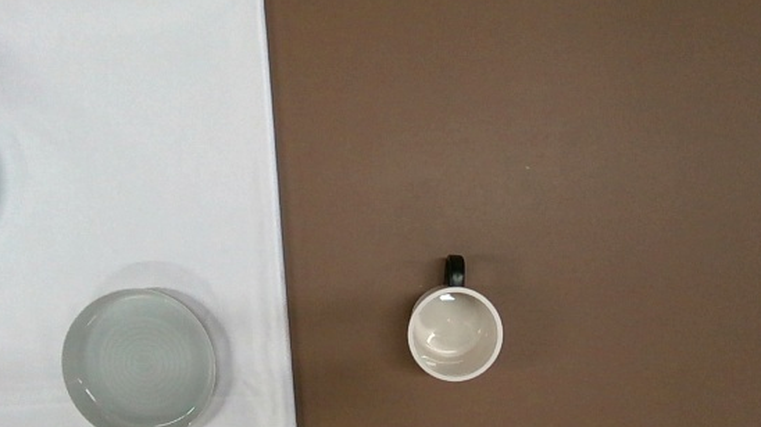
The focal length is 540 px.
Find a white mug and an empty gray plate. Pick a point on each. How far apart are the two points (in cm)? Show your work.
White mug: at (454, 334), depth ≈ 61.4 cm
Empty gray plate: at (140, 363), depth ≈ 63.2 cm
Gap in the image plane ≈ 37.0 cm
Depth gap = 63.2 − 61.4 = 1.8 cm
Total distance = √(gap in the image plane² + depth gap²) = √(37.0² + 1.8²) = 37.0 cm
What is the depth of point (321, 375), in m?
0.629
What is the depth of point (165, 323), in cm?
62.6
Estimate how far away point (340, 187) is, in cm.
60.9
